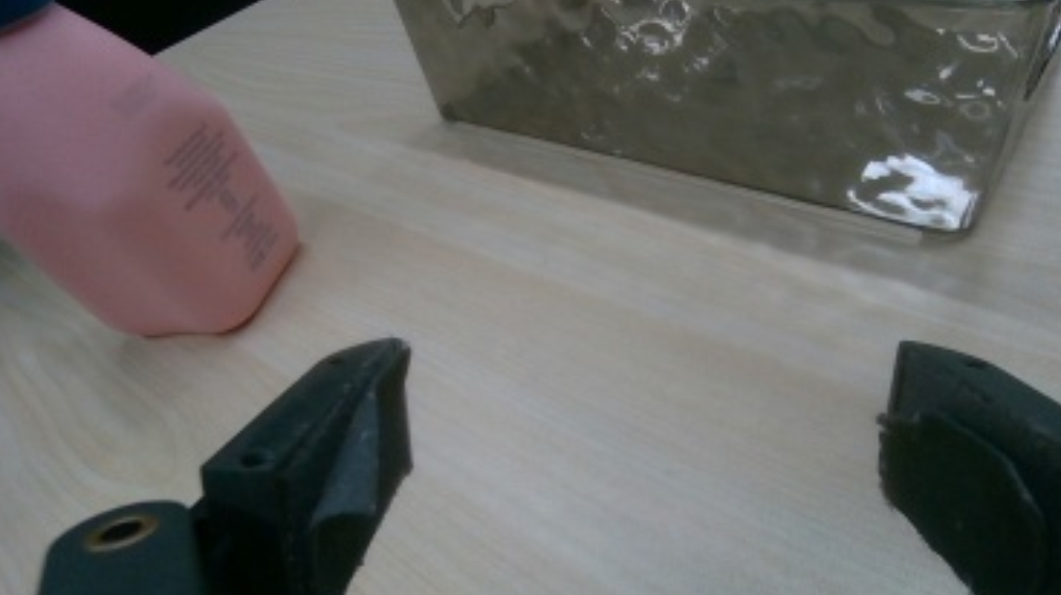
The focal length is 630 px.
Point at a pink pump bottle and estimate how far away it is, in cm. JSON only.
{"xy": [125, 189], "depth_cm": 19.6}
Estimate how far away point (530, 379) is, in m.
0.20
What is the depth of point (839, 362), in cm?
18.6
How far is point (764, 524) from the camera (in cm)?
15.8
